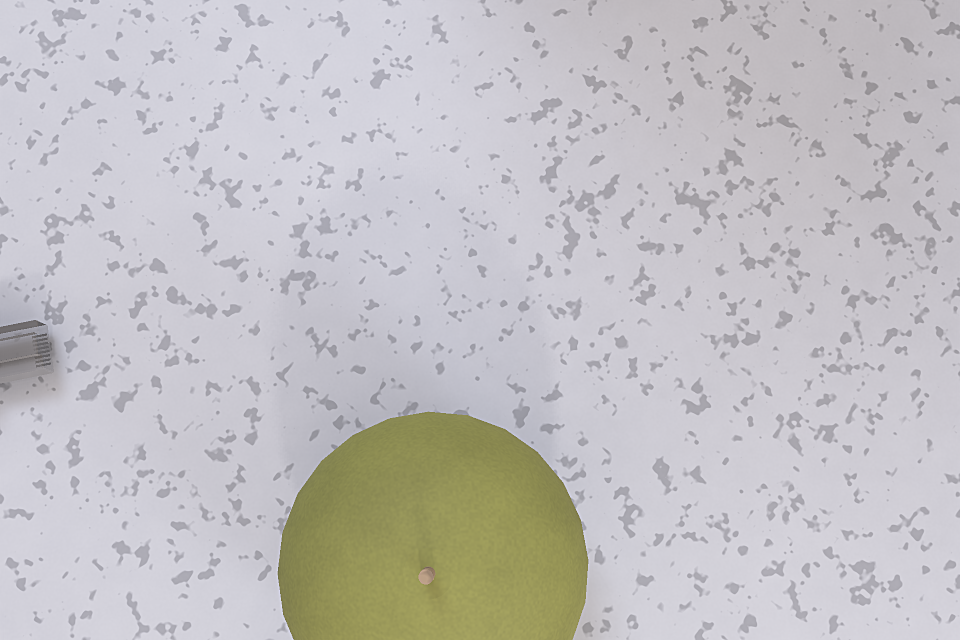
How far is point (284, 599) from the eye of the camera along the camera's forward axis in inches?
8.28

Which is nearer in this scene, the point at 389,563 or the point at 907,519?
the point at 389,563

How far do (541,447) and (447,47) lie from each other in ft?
0.33

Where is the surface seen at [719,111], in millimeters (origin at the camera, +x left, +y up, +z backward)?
(-59, 51, -270)

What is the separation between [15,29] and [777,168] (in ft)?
0.63

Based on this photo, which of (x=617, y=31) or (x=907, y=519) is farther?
(x=617, y=31)

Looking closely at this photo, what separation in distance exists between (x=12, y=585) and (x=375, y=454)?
4.03 inches

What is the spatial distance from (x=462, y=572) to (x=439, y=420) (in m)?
0.03

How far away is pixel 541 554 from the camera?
0.20 meters

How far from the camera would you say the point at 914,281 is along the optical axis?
0.864 ft

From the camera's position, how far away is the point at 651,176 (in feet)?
0.88

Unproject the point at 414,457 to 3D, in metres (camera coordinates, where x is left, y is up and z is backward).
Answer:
(0.012, -0.026, -0.205)

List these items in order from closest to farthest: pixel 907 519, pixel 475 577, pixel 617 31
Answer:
pixel 475 577
pixel 907 519
pixel 617 31

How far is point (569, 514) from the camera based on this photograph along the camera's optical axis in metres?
0.21

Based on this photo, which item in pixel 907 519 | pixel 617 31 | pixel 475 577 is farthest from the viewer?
pixel 617 31

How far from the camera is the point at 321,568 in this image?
0.656ft

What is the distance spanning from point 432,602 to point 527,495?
0.088 feet

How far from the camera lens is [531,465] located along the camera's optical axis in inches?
8.37

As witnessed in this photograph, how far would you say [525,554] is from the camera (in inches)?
7.86

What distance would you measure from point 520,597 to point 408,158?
0.12m

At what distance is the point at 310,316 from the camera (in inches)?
10.27

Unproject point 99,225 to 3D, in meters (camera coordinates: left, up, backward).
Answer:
(0.092, 0.023, -0.264)

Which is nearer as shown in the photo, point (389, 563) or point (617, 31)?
point (389, 563)
